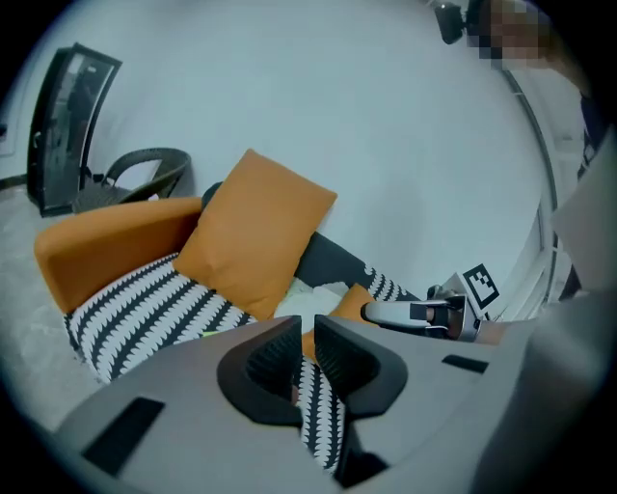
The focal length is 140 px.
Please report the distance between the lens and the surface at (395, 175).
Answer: 57.1 centimetres.
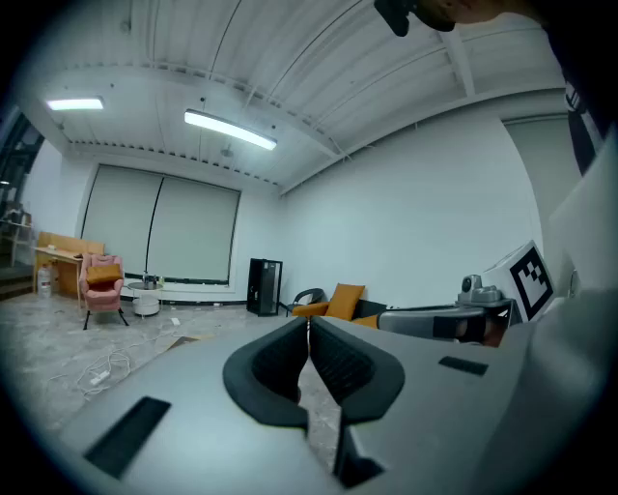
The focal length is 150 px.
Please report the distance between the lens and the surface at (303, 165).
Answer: 279.6 centimetres.
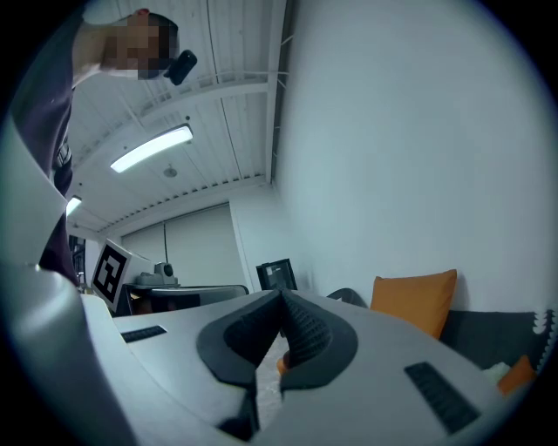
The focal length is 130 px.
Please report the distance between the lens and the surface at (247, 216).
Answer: 282.8 centimetres.
